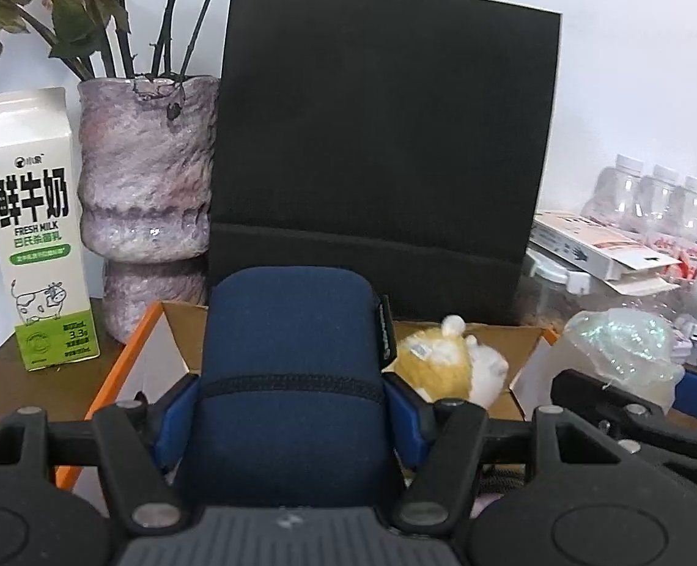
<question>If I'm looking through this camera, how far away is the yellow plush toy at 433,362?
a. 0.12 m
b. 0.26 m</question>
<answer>b</answer>
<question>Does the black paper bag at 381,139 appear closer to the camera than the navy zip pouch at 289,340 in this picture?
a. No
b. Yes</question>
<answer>a</answer>
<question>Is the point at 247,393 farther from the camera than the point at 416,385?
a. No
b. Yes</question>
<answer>a</answer>
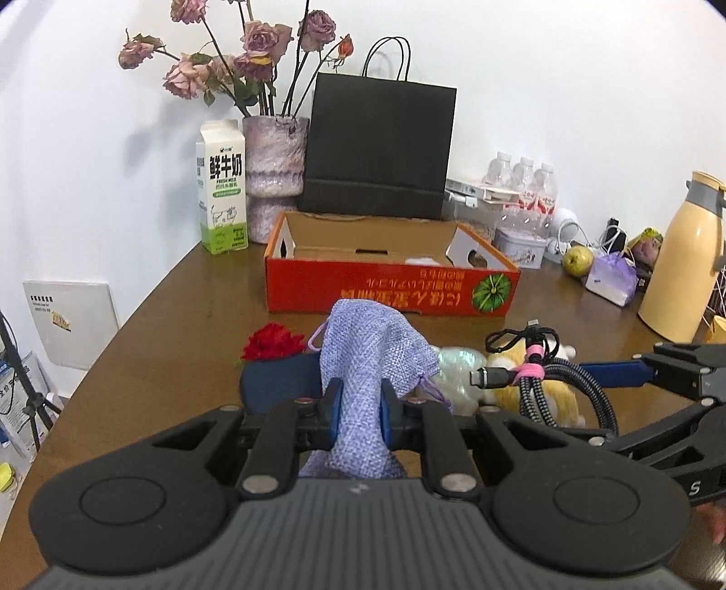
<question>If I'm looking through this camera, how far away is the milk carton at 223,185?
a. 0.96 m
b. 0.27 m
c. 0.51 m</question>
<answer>c</answer>
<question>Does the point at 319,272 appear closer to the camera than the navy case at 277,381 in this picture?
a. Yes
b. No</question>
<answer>b</answer>
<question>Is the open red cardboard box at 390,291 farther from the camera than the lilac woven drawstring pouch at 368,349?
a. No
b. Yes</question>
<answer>b</answer>
